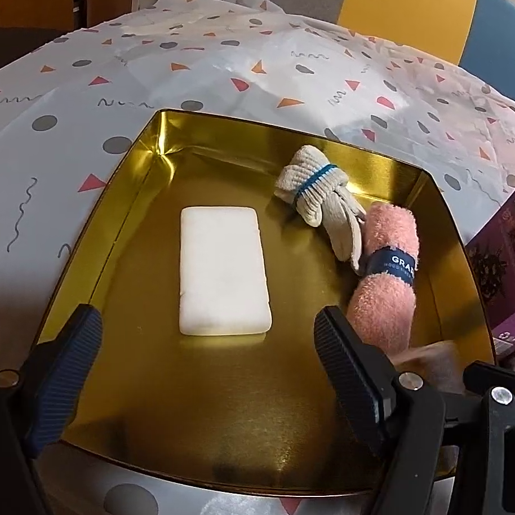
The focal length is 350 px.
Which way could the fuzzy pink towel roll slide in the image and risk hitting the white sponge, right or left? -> Left.
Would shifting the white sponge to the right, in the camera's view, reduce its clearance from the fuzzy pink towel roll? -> Yes.
